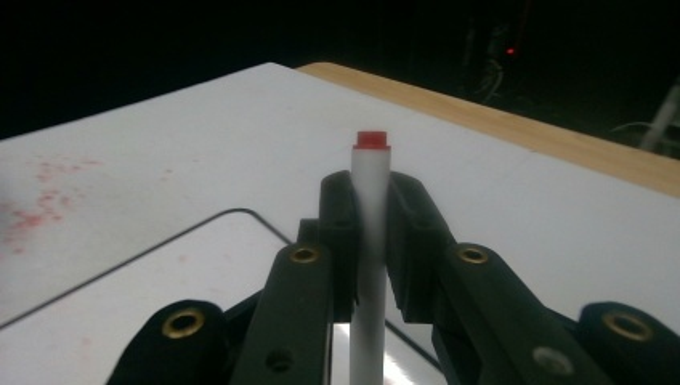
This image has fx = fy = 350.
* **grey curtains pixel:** No grey curtains in view
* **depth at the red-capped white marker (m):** 0.095
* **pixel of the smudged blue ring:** Not visible
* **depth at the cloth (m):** No cloth visible
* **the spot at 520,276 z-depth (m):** 0.188
